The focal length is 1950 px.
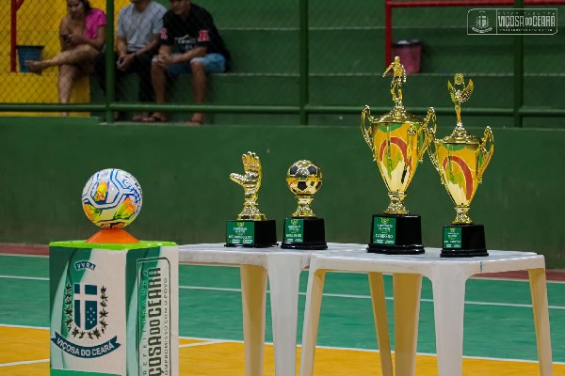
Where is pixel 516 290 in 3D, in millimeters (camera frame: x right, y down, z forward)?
(1714, 755, 14291)

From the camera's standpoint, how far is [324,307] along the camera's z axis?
1304 cm

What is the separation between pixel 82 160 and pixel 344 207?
2.86 m

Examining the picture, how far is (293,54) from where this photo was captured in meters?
19.2

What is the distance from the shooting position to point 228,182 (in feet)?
56.8

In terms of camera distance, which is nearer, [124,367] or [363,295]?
[124,367]

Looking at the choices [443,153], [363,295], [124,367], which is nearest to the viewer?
[124,367]

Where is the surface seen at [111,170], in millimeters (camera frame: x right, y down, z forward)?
(-589, -60, 6722)

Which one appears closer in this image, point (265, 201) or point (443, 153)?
point (443, 153)

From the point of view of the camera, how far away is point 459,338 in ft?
24.1

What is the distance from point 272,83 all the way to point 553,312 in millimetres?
6529

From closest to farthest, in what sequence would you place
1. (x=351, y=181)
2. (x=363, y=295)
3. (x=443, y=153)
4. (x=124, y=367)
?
1. (x=124, y=367)
2. (x=443, y=153)
3. (x=363, y=295)
4. (x=351, y=181)

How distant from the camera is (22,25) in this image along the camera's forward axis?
2011 centimetres

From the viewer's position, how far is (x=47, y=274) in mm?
15495

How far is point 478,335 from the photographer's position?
37.5ft

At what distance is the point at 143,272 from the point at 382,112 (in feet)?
32.4

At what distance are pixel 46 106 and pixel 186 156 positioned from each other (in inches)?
64.1

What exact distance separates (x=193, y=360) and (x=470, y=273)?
3.06 m

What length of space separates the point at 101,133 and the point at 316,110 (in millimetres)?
2343

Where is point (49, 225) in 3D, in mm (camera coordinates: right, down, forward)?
(-2195, 350, 18374)

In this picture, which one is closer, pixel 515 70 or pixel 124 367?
pixel 124 367

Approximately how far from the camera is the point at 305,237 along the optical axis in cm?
823

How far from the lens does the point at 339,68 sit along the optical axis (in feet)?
62.5
